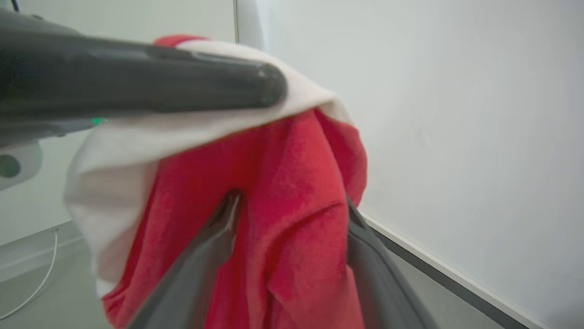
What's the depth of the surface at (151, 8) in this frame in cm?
71.3 cm
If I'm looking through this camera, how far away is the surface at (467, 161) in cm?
48.4 cm
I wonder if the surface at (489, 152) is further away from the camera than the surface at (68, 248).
No
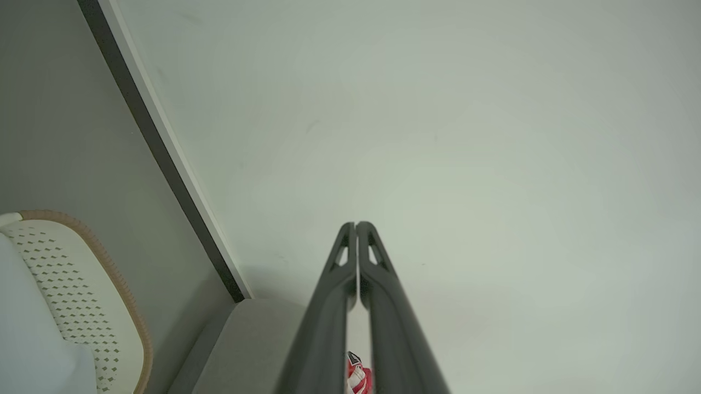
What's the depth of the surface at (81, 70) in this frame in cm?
44.4 cm
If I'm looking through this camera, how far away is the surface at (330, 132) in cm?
54.5 cm
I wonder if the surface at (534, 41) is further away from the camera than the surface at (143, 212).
No
